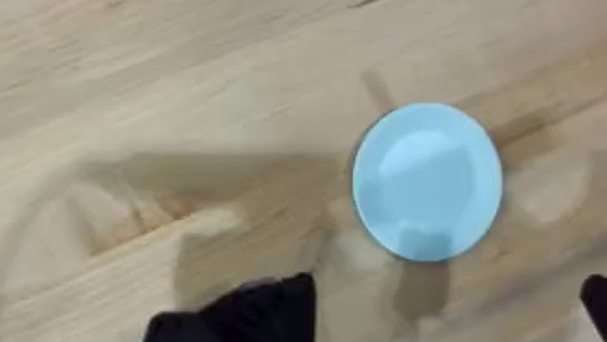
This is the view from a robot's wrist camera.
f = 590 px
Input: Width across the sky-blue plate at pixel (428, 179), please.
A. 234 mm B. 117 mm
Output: B
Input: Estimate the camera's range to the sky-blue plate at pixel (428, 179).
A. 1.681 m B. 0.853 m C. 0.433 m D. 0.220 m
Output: C
